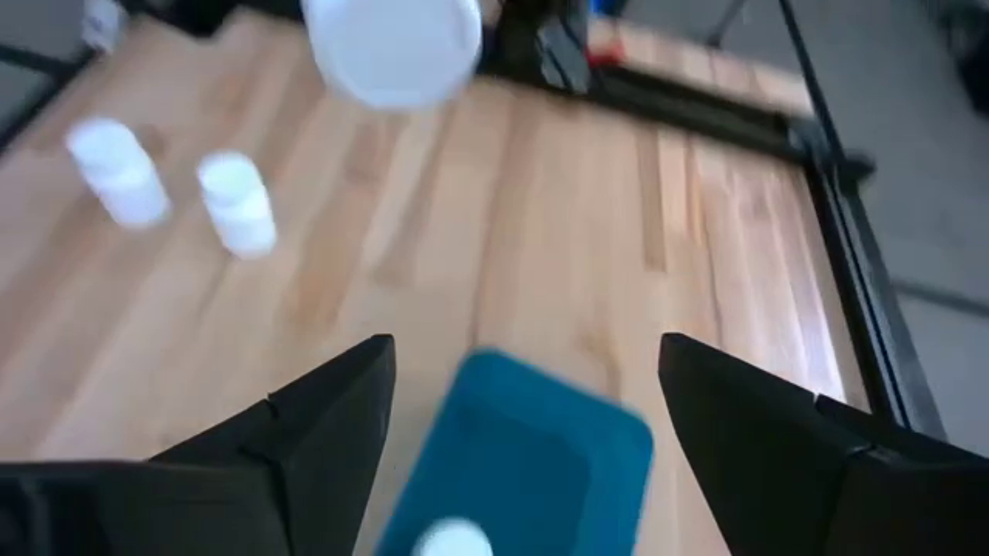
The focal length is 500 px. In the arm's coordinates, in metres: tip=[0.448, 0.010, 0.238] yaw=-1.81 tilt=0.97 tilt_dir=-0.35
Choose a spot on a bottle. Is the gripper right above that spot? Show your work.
Bottle: at (235, 193)
Spot straight below the gripper: (439, 528)
Offset right in the image ≈ -0.151 m
Offset up in the image ≈ 0.181 m
Image right, in the arm's axes = (cos(yaw), sin(yaw)) = (cos(-1.81), sin(-1.81)) = (-0.237, -0.972)
Image up, in the arm's axes = (-sin(yaw), cos(yaw)) = (0.972, -0.237)
Move = offset right × image right + offset up × image up = -0.151 × (-0.237, -0.972) + 0.181 × (0.972, -0.237) = (0.212, 0.104) m
New position = tip + move = (0.448, 0.010) + (0.212, 0.104) = (0.660, 0.114) m
Length of the move = √(0.212² + 0.104²) = 0.236 m
Lined up (within 0.02 m)? 0.236 ≥ 0.02, so no
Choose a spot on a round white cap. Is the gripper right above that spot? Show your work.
Round white cap: at (396, 47)
Spot straight below the gripper: (439, 528)
Offset right in the image ≈ -0.037 m
Offset up in the image ≈ 0.053 m
Image right, in the arm's axes = (cos(yaw), sin(yaw)) = (cos(-1.81), sin(-1.81)) = (-0.237, -0.972)
Image up, in the arm's axes = (-sin(yaw), cos(yaw)) = (0.972, -0.237)
Move = offset right × image right + offset up × image up = -0.037 × (-0.237, -0.972) + 0.053 × (0.972, -0.237) = (0.060, 0.023) m
New position = tip + move = (0.448, 0.010) + (0.060, 0.023) = (0.508, 0.033) m
Length of the move = √(0.060² + 0.023²) = 0.064 m
Lined up (within 0.02 m)? 0.064 ≥ 0.02, so no
